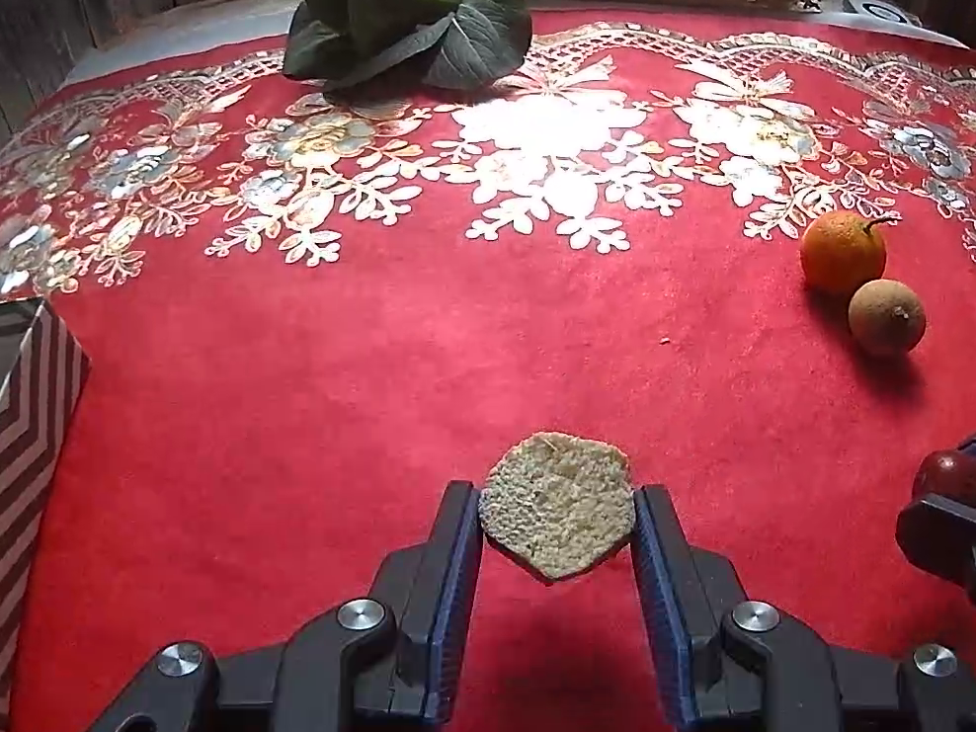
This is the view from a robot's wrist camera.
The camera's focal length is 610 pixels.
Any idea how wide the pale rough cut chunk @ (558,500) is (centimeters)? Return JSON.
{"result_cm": 2.9}

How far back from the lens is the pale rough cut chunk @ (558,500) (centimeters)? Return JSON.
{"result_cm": 11.4}

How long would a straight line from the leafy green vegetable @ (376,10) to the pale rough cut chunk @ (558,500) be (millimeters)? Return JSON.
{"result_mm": 275}

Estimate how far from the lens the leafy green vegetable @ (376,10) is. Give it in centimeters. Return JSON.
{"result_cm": 26.9}

